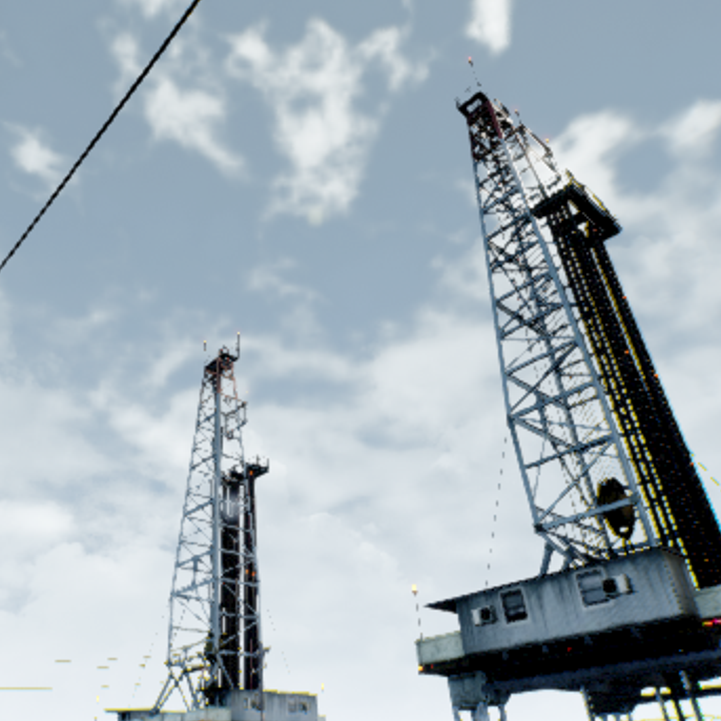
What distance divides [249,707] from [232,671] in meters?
10.4

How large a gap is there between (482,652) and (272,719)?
24319mm

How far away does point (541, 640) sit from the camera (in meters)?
21.3

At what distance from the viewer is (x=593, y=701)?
99.1ft

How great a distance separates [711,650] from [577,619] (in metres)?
3.30

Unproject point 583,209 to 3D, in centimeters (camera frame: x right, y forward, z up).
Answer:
(1017, 3306, 723)

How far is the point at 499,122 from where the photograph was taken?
125 feet

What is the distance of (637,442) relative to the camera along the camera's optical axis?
26.7 m

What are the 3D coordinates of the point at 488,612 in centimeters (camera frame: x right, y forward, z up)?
(384, 2225, -793)

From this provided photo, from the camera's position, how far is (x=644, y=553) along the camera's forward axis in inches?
792

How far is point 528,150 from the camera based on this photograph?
35.1 meters

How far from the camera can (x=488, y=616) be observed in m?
22.2

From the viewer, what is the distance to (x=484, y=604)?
22874mm

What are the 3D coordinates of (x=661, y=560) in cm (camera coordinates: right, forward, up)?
(800, 1979, -540)

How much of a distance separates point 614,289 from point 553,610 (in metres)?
16.1

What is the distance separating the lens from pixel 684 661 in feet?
65.3
